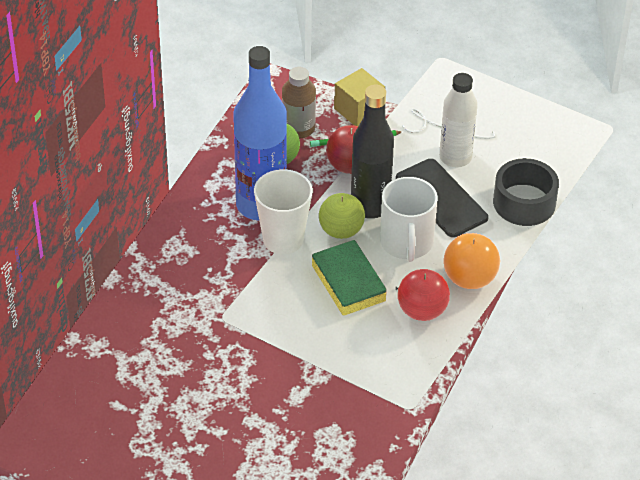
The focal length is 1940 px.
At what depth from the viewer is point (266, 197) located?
2.829 m

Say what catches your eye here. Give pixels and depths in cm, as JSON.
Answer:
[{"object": "phone", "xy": [450, 199], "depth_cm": 291.0}, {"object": "bottle", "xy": [372, 153], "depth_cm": 279.1}]

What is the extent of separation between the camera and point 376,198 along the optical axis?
286.2 cm

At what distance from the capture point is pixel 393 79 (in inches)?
170.87

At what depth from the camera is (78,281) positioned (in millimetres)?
3228

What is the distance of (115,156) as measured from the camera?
3202mm

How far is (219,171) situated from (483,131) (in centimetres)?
41.8

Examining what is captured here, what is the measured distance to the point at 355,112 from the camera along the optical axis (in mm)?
3003

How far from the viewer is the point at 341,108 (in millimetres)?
3032

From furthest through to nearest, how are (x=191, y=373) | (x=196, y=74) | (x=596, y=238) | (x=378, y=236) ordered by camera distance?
(x=196, y=74) > (x=596, y=238) > (x=378, y=236) > (x=191, y=373)

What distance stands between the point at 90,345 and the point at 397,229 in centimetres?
47.0

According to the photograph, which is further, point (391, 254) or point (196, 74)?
point (196, 74)

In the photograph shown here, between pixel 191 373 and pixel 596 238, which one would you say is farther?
pixel 596 238

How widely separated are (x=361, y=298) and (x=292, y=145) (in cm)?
30.3

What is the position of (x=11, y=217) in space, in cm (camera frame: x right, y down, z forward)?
(-46.2, -3.4, 290.7)

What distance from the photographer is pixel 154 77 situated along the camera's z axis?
127.82 inches

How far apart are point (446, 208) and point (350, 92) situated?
0.820ft

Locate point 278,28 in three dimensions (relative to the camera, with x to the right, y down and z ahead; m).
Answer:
(-0.095, -0.485, 4.450)
